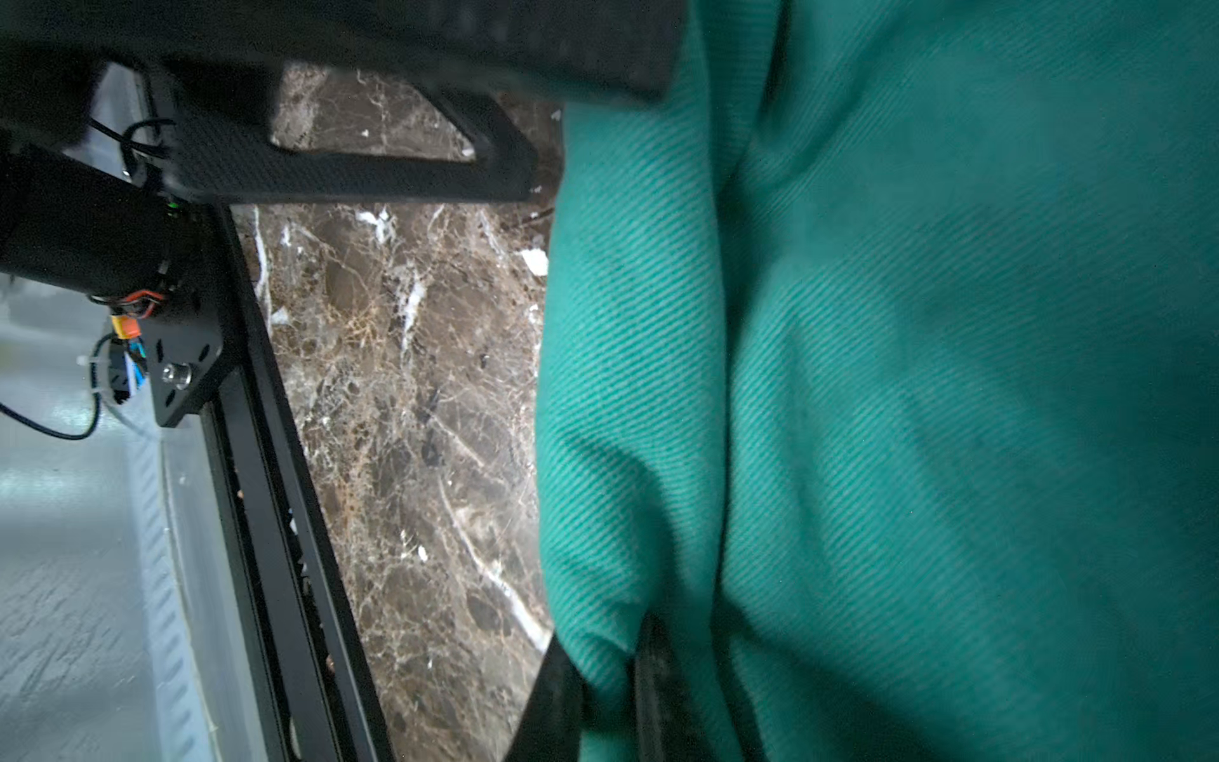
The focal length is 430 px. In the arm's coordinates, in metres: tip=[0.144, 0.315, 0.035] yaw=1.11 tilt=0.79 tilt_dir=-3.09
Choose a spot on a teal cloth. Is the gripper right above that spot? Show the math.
Teal cloth: pixel (878, 392)
Spot straight below the gripper: (651, 600)
Error right in the picture ≈ 0.058 m
Error up in the picture ≈ 0.048 m
Picture right, in the arm's axes = (cos(yaw), sin(yaw)) = (cos(1.11), sin(1.11)) = (0.445, 0.896)
Picture up, in the arm's axes = (-sin(yaw), cos(yaw)) = (-0.896, 0.445)
Move = error right · picture right + error up · picture up = 0.058 · (0.445, 0.896) + 0.048 · (-0.896, 0.445) = (-0.017, 0.073) m
Goal = tip + move = (0.144, 0.315) + (-0.017, 0.073) = (0.127, 0.388) m
Length of the move = √((-0.017)² + 0.073²) = 0.075 m
Lined up (within 0.02 m)? 0.075 ≥ 0.02, so no
